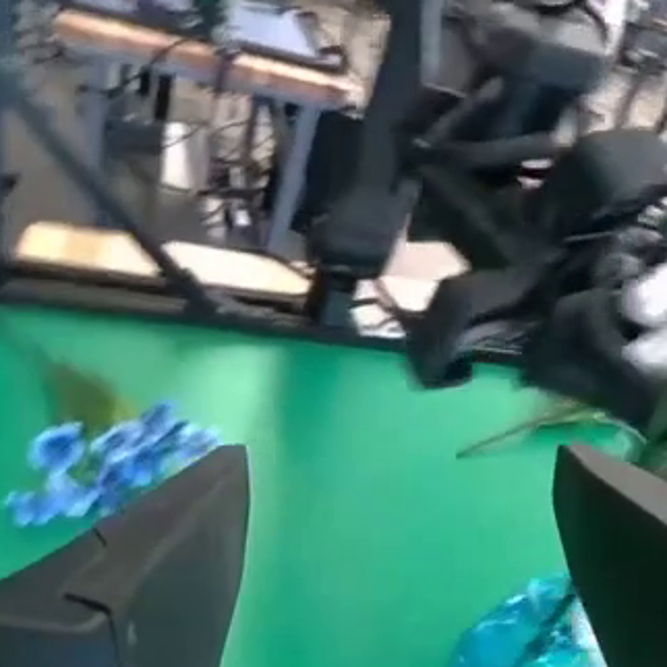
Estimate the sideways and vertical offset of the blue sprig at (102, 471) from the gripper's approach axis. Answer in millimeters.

181 millimeters to the left / 184 millimeters down

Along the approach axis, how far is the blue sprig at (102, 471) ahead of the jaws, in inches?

About 13.0 inches

